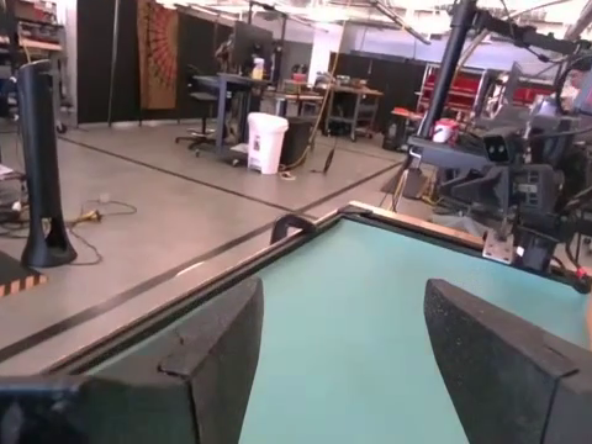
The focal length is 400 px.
Compare the depth of the surface at (186, 249) and the surface at (105, 53). Which is farther?
The surface at (105, 53).
Out of the surface at (513, 264) and the surface at (495, 181), which is closer in?
The surface at (495, 181).
Is the surface at (131, 228) or is the surface at (252, 114) the farther one from the camera?
The surface at (252, 114).
Roughly how far is the surface at (495, 181) from the surface at (131, 228) in the actual scene, in centimeters? Round it. Spell it out.
Two hundred forty-eight centimetres.
The surface at (154, 212) closer than 400 centimetres to the lens?
Yes.
What distance separates the surface at (186, 249) from the surface at (252, 114), in centimeters? Round it. Spell it out.
Two hundred centimetres.
